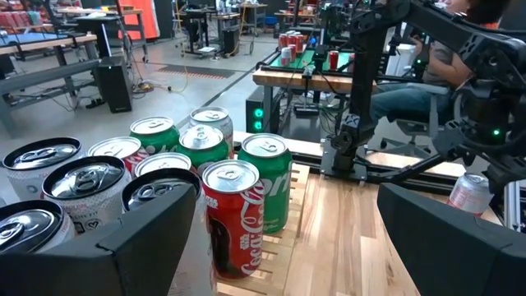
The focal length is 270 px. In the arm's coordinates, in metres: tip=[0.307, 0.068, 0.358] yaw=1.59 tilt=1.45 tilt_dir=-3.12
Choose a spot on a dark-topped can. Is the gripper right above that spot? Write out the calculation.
Dark-topped can: at (85, 184)
Spot straight below the gripper: below the image
Offset right in the image ≈ -0.139 m
Offset up in the image ≈ 0.069 m
Image right, in the arm's axes = (cos(yaw), sin(yaw)) = (cos(1.59), sin(1.59)) = (-0.019, 1.000)
Image up, in the arm's axes = (-sin(yaw), cos(yaw)) = (-1.000, -0.019)
Move = offset right · image right + offset up · image up = -0.139 · (-0.019, 1.000) + 0.069 · (-1.000, -0.019) = (-0.066, -0.140) m
Goal = tip + move = (0.307, 0.068) + (-0.066, -0.140) = (0.241, -0.072) m
Distance to move = √((-0.066)² + (-0.140)²) = 0.155 m
Lined up (within 0.02 m)? 0.155 ≥ 0.02, so no
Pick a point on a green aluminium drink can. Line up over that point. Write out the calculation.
Green aluminium drink can: at (154, 130)
Spot straight below the gripper: below the image
Offset right in the image ≈ -0.151 m
Offset up in the image ≈ 0.224 m
Image right, in the arm's axes = (cos(yaw), sin(yaw)) = (cos(1.59), sin(1.59)) = (-0.019, 1.000)
Image up, in the arm's axes = (-sin(yaw), cos(yaw)) = (-1.000, -0.019)
Move = offset right · image right + offset up · image up = -0.151 · (-0.019, 1.000) + 0.224 · (-1.000, -0.019) = (-0.221, -0.155) m
Goal = tip + move = (0.307, 0.068) + (-0.221, -0.155) = (0.086, -0.087) m
Distance to move = √((-0.221)² + (-0.155)²) = 0.270 m
Already lined up (within 0.02 m)? 0.270 ≥ 0.02, so no
